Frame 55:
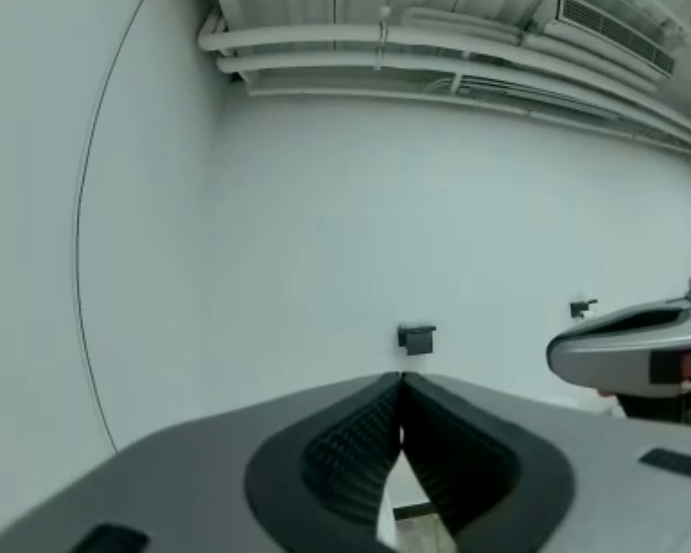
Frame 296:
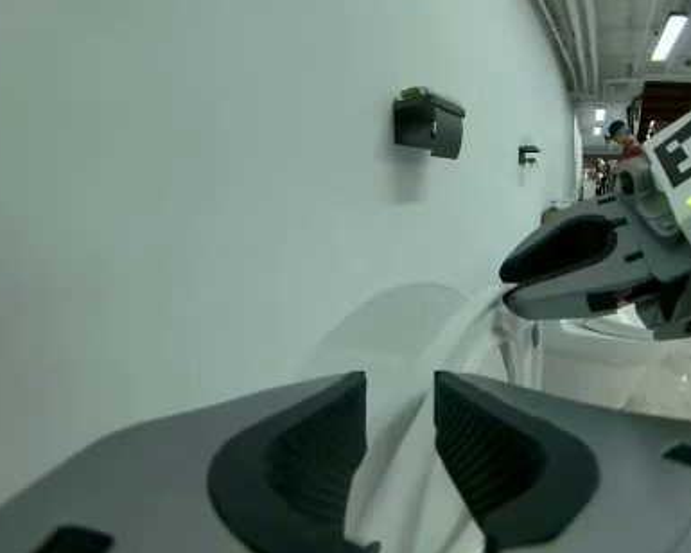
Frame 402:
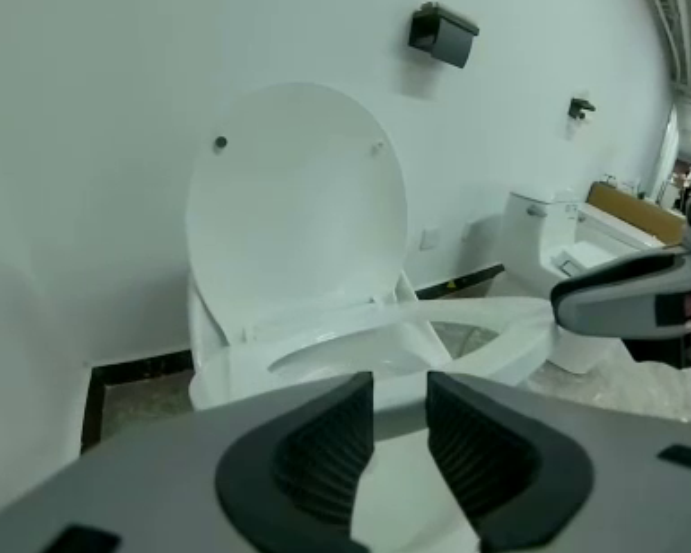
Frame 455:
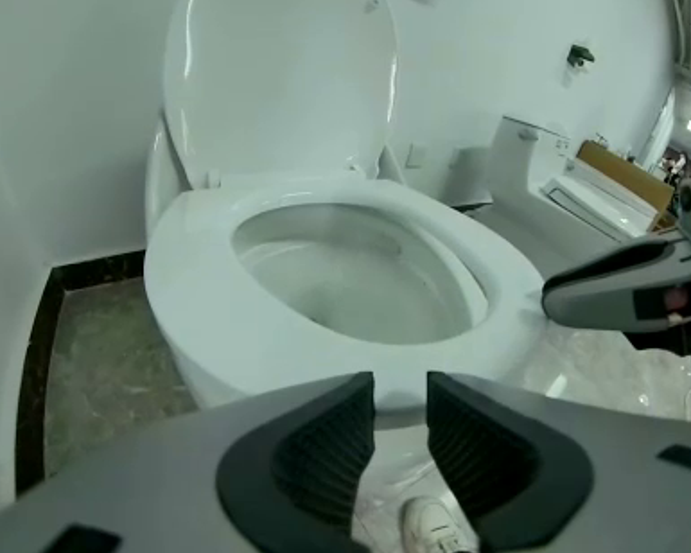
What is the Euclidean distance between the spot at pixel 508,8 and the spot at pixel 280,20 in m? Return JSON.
{"result_m": 0.98}
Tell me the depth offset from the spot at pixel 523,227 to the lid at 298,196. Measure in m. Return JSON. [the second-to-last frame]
{"result_m": -0.45}
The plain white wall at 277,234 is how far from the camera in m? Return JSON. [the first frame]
{"result_m": 1.46}
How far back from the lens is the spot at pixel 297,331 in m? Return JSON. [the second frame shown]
{"result_m": 0.50}
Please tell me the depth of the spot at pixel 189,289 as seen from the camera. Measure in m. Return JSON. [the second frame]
{"result_m": 0.37}
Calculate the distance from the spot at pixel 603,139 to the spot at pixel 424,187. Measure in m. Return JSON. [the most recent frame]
{"result_m": 1.98}
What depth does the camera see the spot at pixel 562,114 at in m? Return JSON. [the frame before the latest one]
{"result_m": 0.97}
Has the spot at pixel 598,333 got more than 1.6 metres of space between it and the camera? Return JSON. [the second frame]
{"result": false}
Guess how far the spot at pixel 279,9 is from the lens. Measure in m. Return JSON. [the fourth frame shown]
{"result_m": 0.29}
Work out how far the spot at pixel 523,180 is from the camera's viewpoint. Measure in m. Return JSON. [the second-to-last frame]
{"result_m": 1.11}
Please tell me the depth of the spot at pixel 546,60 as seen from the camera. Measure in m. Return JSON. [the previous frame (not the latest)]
{"result_m": 0.75}
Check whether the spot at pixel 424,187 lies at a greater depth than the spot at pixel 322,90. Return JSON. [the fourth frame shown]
{"result": true}
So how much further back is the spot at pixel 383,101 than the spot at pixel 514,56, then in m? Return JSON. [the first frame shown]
{"result_m": 0.52}
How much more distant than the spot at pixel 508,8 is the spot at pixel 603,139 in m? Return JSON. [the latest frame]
{"result_m": 0.85}
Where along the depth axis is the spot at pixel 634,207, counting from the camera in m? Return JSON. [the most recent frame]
{"result_m": 0.94}
